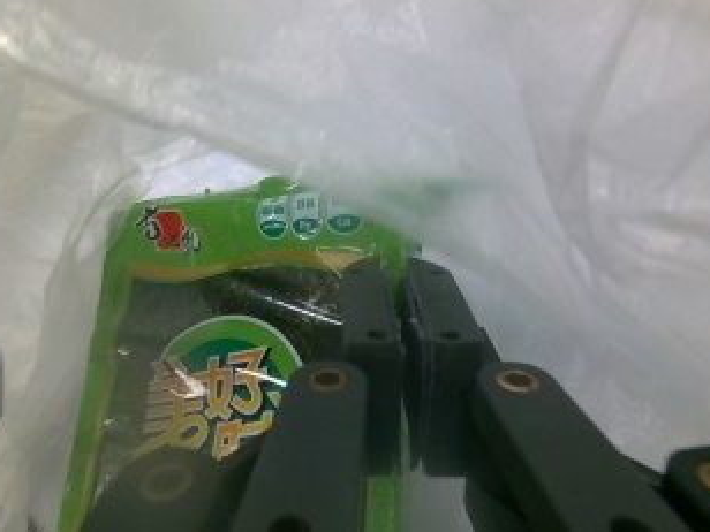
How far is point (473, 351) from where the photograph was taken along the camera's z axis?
0.075 m

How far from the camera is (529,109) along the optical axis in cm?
18.8

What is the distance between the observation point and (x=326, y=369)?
0.071 m

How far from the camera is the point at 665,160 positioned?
165 mm

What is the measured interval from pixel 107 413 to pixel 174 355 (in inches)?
0.94

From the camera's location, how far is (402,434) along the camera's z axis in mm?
81

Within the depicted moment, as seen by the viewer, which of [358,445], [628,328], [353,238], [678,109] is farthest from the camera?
[678,109]

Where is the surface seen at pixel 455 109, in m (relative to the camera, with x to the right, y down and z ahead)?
(0.039, -0.061, 0.195)

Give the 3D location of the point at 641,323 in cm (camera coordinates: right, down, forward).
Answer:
(8.2, 1.6, 14.3)

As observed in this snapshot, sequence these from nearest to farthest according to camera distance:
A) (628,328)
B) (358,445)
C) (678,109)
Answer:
(358,445)
(628,328)
(678,109)

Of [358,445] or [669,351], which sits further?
[669,351]

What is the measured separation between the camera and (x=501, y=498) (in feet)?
0.206

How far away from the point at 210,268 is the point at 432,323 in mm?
64

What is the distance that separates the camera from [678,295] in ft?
0.473

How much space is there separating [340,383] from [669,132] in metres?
0.160

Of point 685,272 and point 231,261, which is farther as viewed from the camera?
point 685,272

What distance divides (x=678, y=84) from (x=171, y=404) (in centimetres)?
19.3

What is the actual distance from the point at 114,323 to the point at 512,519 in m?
0.104

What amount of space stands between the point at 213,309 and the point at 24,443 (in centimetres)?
12.1

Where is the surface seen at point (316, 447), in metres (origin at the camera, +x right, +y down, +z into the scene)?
(-0.004, 0.020, 0.055)

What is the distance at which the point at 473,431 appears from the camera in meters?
0.071

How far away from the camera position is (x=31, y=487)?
6.77 inches

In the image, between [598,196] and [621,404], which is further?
[598,196]
